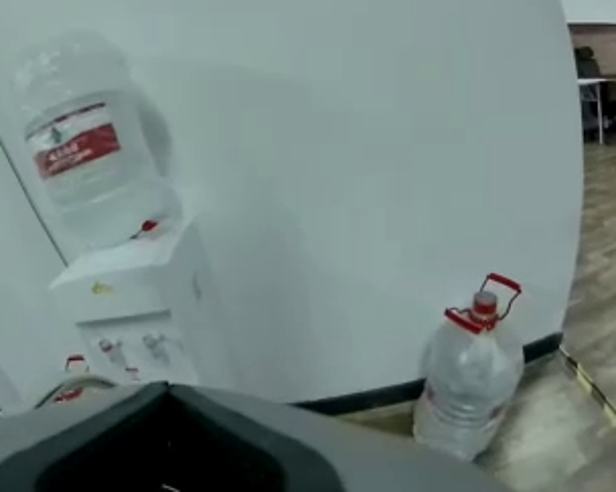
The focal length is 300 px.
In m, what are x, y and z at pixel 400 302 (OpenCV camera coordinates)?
(0.261, 0.156, 0.904)

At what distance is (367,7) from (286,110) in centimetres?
30.0

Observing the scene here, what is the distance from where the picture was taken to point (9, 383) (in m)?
0.605

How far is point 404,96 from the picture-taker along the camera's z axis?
69.7 centimetres

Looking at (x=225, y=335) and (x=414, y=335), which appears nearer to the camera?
(x=225, y=335)

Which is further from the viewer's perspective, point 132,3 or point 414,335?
point 414,335

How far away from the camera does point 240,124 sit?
0.660 meters

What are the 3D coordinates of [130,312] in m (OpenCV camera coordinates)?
(-0.323, 0.132, 0.500)

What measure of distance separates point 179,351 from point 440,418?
726mm

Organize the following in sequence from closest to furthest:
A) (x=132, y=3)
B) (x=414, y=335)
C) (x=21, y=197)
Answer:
(x=132, y=3) < (x=21, y=197) < (x=414, y=335)

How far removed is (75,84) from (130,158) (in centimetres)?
17.0

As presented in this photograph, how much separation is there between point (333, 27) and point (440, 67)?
26.4 cm

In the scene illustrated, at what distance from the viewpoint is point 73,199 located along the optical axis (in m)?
0.441

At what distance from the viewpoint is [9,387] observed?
60.1 centimetres

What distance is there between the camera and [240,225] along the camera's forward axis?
0.751 m

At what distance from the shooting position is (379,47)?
0.648m

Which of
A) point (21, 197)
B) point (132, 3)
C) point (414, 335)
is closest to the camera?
point (132, 3)

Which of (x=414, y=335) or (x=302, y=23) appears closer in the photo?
(x=302, y=23)

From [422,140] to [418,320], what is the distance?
19.65 inches

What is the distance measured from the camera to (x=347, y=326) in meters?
0.912

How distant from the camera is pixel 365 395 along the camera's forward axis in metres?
1.032

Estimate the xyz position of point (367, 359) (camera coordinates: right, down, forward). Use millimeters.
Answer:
(196, 345, 973)

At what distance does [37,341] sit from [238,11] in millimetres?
1178
